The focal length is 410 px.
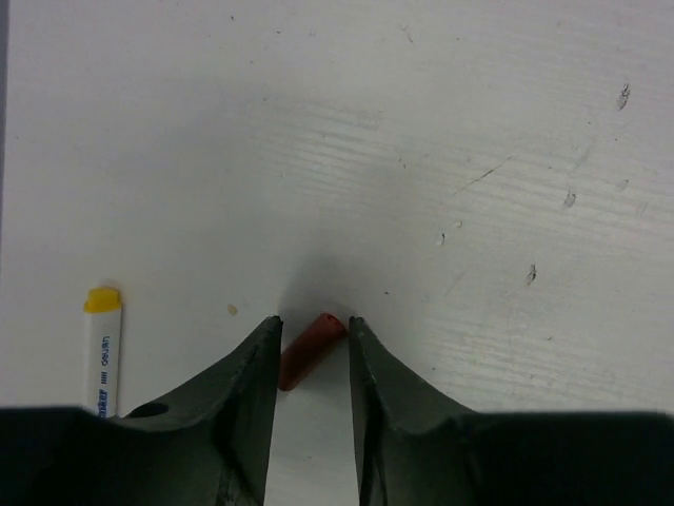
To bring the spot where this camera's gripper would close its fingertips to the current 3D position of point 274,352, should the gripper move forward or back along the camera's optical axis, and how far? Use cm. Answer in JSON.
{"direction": "back", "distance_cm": 2.5}

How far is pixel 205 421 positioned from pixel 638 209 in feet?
0.456

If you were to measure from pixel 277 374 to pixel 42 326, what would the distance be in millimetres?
108

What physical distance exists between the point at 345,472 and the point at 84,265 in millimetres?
130

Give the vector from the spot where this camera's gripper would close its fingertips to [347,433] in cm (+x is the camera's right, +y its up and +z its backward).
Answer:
(0.9, -4.3, -0.8)

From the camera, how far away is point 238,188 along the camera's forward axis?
0.475 ft

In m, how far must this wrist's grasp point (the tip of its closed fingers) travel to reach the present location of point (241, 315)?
0.030

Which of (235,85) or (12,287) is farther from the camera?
(12,287)

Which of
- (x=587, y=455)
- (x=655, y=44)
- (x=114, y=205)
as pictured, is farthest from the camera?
(x=114, y=205)

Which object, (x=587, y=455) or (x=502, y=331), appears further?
(x=502, y=331)

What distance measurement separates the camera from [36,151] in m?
0.152

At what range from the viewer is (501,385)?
0.146 metres

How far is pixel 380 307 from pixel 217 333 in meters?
0.063

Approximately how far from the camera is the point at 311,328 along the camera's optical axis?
14.8cm

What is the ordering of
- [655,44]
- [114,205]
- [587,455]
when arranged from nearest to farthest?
[587,455] < [655,44] < [114,205]

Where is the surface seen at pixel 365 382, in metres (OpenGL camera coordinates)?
(0.005, -0.028, -0.090)

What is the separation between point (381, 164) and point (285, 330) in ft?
0.226

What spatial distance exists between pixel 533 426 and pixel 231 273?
0.429 feet

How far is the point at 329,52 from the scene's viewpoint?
13.2 cm

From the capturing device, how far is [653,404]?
0.140 meters

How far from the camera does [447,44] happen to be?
0.128m

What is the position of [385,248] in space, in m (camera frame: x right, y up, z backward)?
(0.015, 0.003, -0.142)

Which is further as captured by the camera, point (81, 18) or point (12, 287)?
point (12, 287)

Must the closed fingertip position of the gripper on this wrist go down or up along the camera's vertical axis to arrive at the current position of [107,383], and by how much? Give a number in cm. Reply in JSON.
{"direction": "down", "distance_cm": 2.7}

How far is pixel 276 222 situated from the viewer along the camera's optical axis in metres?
0.145

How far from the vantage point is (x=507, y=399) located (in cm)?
14.6

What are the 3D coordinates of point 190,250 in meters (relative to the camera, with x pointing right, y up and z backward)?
(-0.057, 0.002, -0.151)
